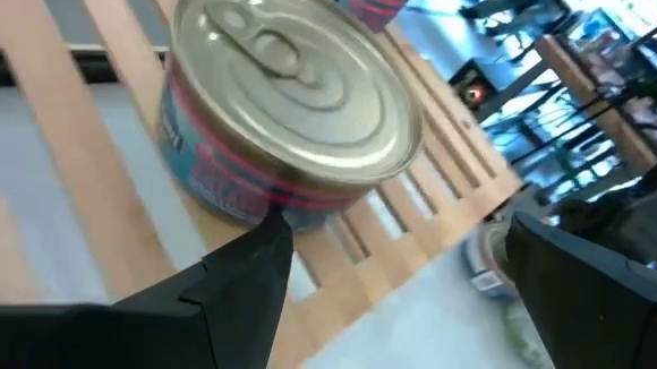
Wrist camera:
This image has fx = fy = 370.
Q1. What's the depth of the tin @ (291, 114) in this frame?
A1. Around 106 mm

Q2. Based on the hand-eye camera, up or down to aim at the tin @ (291, 114)?
A2. Up

Q3. How should I move, left or right, to get my gripper in line with the tin @ (291, 114)?
A3. Left

